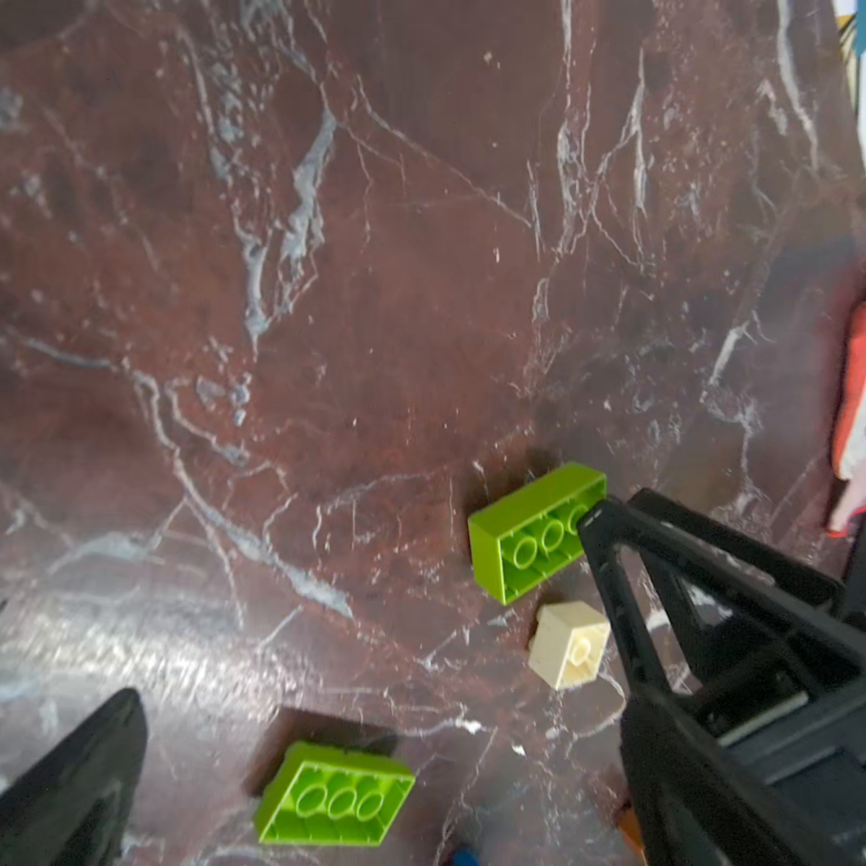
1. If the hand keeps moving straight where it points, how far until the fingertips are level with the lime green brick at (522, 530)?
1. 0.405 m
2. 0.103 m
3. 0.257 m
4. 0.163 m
2
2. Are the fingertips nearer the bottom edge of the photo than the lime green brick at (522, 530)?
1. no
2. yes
2
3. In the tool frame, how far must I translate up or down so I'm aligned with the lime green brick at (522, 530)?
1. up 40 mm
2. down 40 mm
2
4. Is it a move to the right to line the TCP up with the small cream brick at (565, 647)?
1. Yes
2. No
1
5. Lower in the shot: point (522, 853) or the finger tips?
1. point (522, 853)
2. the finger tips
1
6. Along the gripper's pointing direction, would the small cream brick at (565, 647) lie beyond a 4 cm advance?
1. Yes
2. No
1
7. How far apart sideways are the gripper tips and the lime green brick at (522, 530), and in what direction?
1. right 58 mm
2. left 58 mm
1
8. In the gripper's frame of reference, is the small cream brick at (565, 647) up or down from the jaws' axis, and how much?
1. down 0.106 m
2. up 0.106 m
1
